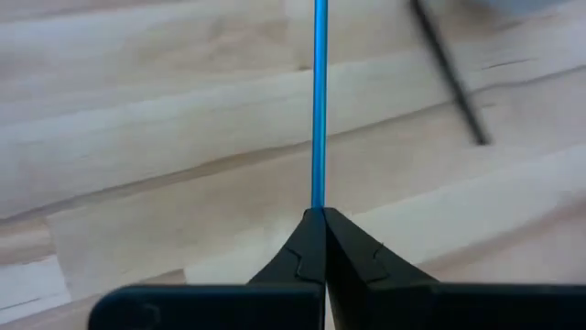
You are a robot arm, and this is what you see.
Input: Tell me the distance from the camera to the spot at 65,212.
(A) 68 mm
(B) 33 mm
(C) 141 mm
Output: C
Input: Identify whichever of the spot at 338,94 and the blue-handled paintbrush at 319,101 lies farther from the camera.
(A) the spot at 338,94
(B) the blue-handled paintbrush at 319,101
Output: A
Input: Guess how far the spot at 206,24 is from the lens.
(A) 75 mm
(B) 152 mm
Output: B
Input: How much distance separates the camera from the spot at 408,82?
(A) 180 mm
(B) 94 mm
Output: A
Input: Would you say the spot at 261,164 sits under 400 mm away from the camera?
(A) Yes
(B) No
Output: A
Input: Please report the distance between the lens and the spot at 230,282.
(A) 163 mm
(B) 302 mm
(C) 88 mm
(D) 48 mm
Output: A
Input: Can you tell how far the spot at 205,21 is from the camera?
(A) 258 mm
(B) 437 mm
(C) 152 mm
Output: C
